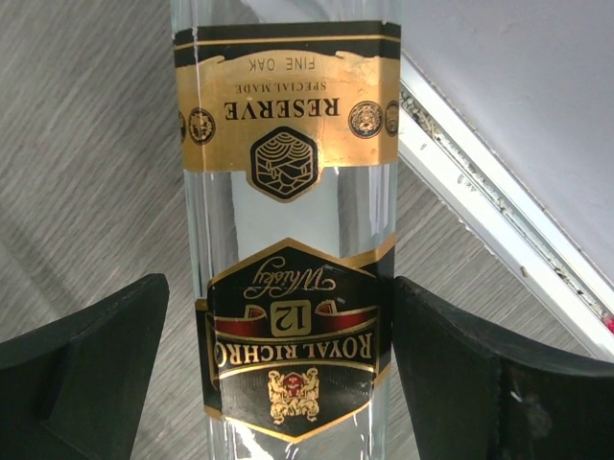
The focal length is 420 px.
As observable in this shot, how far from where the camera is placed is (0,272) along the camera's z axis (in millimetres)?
177

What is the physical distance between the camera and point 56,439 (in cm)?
7.6

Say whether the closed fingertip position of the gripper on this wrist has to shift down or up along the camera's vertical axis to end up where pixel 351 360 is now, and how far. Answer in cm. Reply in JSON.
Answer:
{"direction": "down", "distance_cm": 2.1}

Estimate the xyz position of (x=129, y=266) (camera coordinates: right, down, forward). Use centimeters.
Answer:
(-8.0, 1.7, 18.2)

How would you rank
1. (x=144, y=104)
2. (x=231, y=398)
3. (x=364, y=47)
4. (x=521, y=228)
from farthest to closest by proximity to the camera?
(x=521, y=228) > (x=144, y=104) > (x=231, y=398) > (x=364, y=47)

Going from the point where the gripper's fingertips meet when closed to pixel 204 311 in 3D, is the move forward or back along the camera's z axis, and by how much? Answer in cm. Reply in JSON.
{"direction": "back", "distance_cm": 2.2}

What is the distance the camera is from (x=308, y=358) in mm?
128

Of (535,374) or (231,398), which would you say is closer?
(535,374)

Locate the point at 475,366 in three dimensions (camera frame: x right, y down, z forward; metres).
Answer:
(0.034, 0.027, 0.084)

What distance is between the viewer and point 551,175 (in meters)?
0.191

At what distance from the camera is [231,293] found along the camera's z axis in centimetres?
12.2

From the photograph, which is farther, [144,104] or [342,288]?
[144,104]

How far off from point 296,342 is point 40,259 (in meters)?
0.128

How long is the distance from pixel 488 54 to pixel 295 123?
108 millimetres

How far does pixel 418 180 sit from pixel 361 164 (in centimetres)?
7.7

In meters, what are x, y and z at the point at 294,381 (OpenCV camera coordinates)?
(-0.004, 0.048, 0.130)

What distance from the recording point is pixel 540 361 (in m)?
0.074

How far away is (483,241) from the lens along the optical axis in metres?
0.197

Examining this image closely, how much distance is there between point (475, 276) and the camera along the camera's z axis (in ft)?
0.660

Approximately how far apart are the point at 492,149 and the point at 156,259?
155mm

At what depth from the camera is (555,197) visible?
195 millimetres

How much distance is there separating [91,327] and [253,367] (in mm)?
52

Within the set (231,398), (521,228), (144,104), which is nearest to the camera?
(231,398)

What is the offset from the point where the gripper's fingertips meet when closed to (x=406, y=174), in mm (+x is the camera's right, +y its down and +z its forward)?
(55, -44, 35)

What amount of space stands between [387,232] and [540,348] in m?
0.052

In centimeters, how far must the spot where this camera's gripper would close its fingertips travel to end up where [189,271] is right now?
5.6
